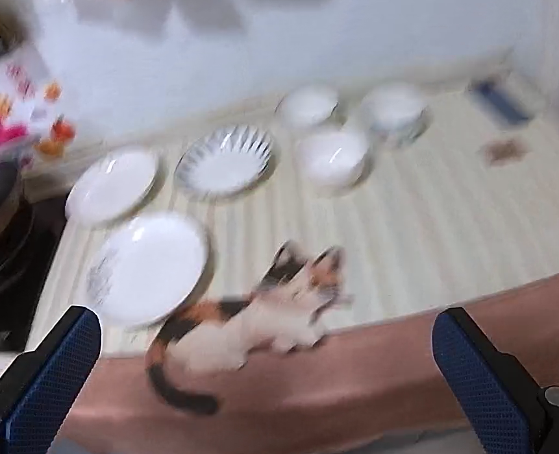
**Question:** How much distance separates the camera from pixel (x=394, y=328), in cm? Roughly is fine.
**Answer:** 46 centimetres

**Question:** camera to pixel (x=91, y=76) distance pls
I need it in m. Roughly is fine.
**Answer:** 0.69 metres

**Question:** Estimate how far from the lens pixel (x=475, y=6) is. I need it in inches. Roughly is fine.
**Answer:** 24 inches

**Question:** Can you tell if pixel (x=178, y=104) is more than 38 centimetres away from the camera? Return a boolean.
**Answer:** True

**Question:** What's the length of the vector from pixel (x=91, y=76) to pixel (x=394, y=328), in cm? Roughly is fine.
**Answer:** 70 centimetres

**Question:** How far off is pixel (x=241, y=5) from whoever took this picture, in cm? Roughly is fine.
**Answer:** 61 centimetres

